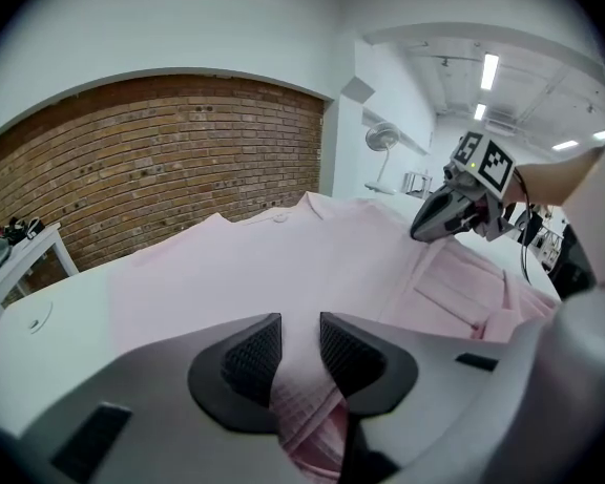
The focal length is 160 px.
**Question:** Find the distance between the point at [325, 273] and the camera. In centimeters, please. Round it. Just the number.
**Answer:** 17

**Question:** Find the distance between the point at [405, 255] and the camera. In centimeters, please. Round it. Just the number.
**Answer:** 20

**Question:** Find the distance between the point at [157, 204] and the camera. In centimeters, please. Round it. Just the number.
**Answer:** 79

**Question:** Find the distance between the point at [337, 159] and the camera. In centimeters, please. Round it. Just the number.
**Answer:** 144

